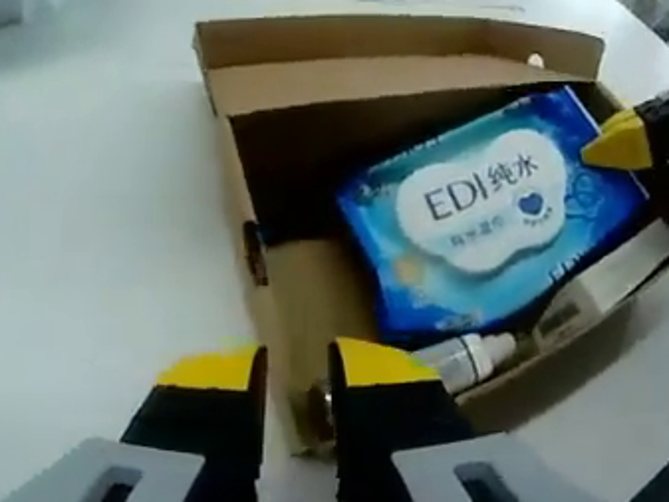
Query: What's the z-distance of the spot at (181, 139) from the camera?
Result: 29.1 centimetres
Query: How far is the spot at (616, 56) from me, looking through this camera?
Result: 50.9 centimetres
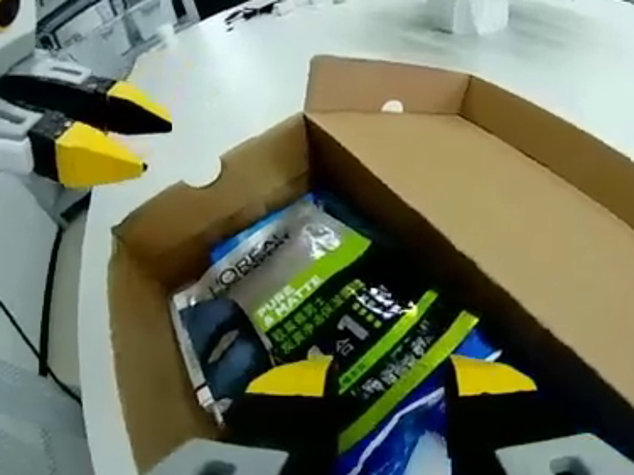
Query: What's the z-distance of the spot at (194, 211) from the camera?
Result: 22.7 centimetres
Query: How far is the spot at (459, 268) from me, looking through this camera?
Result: 12.8 centimetres
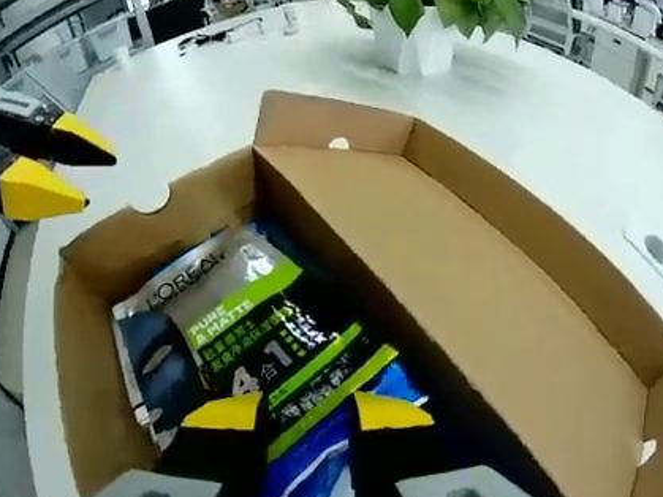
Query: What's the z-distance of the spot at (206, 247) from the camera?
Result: 22.3 centimetres
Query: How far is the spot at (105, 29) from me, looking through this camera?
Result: 132.9 centimetres
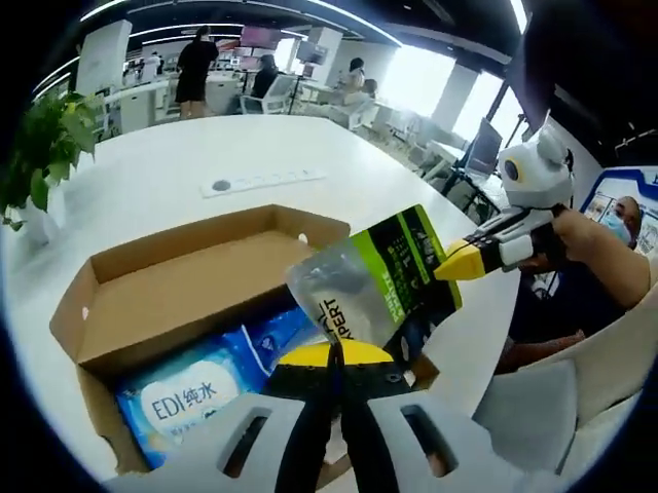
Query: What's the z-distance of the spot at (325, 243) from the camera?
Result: 24.7 centimetres
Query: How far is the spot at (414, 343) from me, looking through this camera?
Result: 17.3 centimetres
